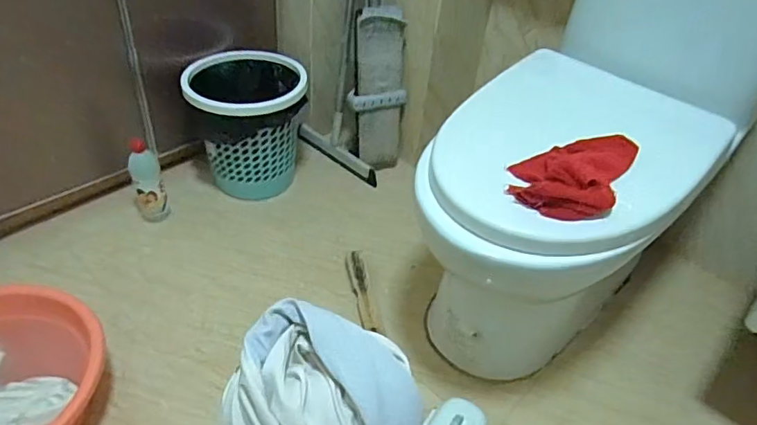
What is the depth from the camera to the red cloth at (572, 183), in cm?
72.8
